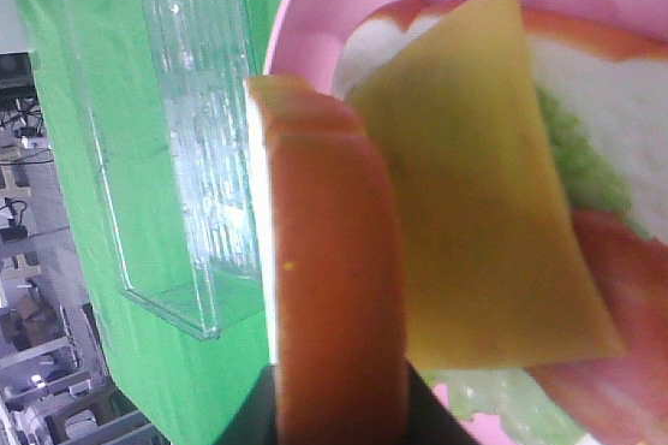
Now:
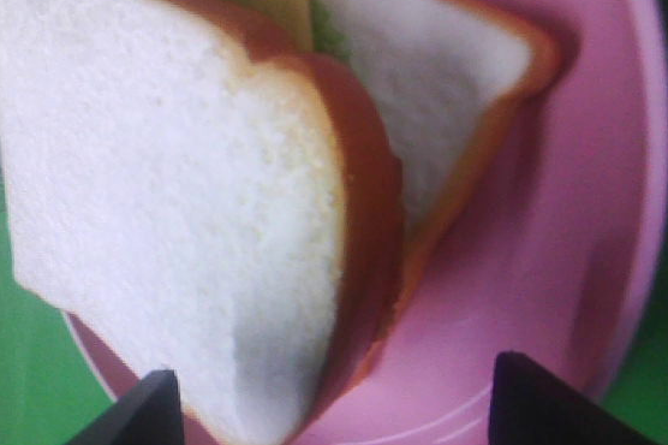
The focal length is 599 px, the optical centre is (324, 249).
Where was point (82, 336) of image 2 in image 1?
hidden
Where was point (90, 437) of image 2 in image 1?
on the gripper
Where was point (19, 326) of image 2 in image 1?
hidden
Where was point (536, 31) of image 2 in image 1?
out of view
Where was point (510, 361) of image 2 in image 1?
on the gripper
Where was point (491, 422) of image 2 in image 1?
on the gripper
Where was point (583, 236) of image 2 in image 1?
out of view
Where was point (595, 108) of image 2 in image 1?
out of view
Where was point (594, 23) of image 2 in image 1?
out of view
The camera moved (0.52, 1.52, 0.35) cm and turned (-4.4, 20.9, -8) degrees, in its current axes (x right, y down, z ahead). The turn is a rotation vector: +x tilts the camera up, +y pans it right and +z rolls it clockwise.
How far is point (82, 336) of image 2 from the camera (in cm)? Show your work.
Match in image 1: hidden, so can't triangulate
Depth ≈ 22.4 cm
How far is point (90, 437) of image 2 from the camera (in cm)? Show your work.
Match in image 1: it moves with the camera, so can't triangulate
Depth ≈ 9.0 cm
